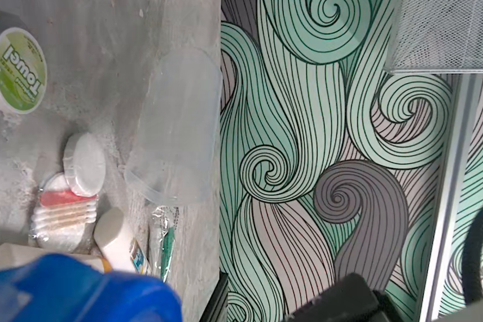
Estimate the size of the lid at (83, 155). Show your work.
True size ≈ 4.4 cm
Opposite edges: (81, 133), (88, 196)
Size in the image = √((88 - 81)² + (196 - 133)²) = 63 px
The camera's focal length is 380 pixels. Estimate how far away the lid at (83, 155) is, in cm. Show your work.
Depth = focal length × true size / size in the image = 380 × 4.4 / 63 = 26.5 cm
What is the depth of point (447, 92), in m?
0.659
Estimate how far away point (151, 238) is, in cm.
41.7
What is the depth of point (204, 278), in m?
0.661
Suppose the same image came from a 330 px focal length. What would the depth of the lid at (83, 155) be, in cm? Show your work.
Depth = focal length × true size / size in the image = 330 × 4.4 / 63 = 23.0 cm
